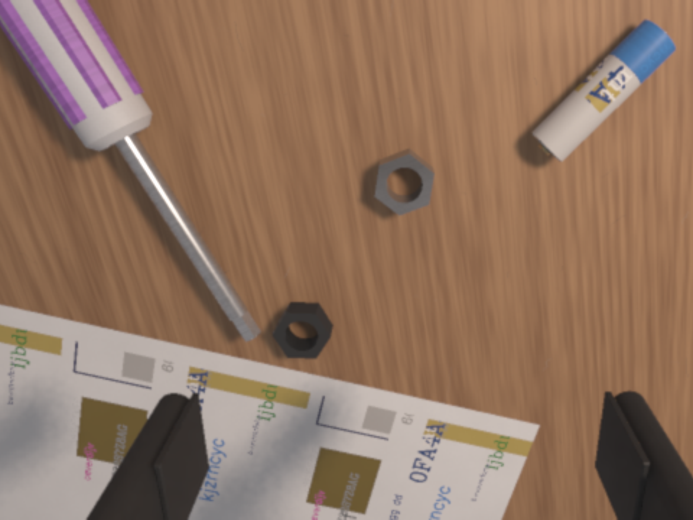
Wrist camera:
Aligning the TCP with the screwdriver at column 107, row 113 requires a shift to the left.
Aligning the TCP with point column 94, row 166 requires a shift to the left.
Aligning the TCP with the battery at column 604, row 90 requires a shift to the right.
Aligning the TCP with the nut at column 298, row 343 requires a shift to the left.
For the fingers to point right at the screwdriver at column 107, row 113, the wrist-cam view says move up.
